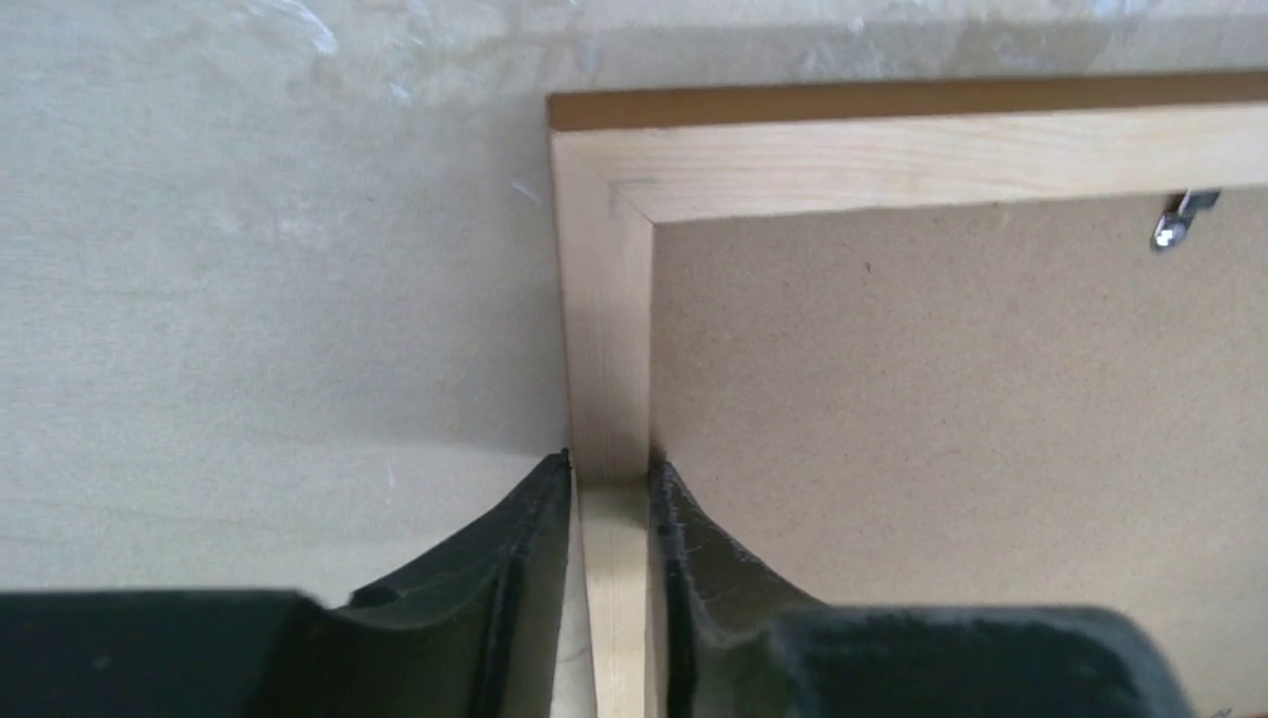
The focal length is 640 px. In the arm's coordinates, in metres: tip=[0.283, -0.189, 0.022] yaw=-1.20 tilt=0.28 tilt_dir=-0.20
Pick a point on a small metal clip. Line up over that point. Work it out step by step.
Small metal clip: at (1195, 201)
Spot straight below the gripper: (609, 470)
Gap right in the image ≈ 0.118 m
Gap up in the image ≈ 0.061 m
Image right, in the arm's axes = (cos(yaw), sin(yaw)) = (cos(-1.20), sin(-1.20)) = (0.362, -0.932)
Image up, in the arm's axes = (-sin(yaw), cos(yaw)) = (0.932, 0.362)
Move = gap right × image right + gap up × image up = 0.118 × (0.362, -0.932) + 0.061 × (0.932, 0.362) = (0.100, -0.088) m
Target = tip + move = (0.283, -0.189) + (0.100, -0.088) = (0.383, -0.277) m
Distance to move = √(0.100² + (-0.088)²) = 0.133 m
Lined up before moving (within 0.02 m)? 0.133 ≥ 0.02, so no
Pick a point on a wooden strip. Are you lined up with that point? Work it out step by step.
Wooden strip: at (737, 171)
Spot straight below the gripper: (609, 470)
Gap right in the image ≈ 0.021 m
Gap up in the image ≈ 0.071 m
Image right, in the arm's axes = (cos(yaw), sin(yaw)) = (cos(-1.20), sin(-1.20)) = (0.362, -0.932)
Image up, in the arm's axes = (-sin(yaw), cos(yaw)) = (0.932, 0.362)
Move = gap right × image right + gap up × image up = 0.021 × (0.362, -0.932) + 0.071 × (0.932, 0.362) = (0.074, 0.006) m
Target = tip + move = (0.283, -0.189) + (0.074, 0.006) = (0.357, -0.183) m
Distance to move = √(0.074² + 0.006²) = 0.074 m
Lined up (within 0.02 m)? 0.074 ≥ 0.02, so no
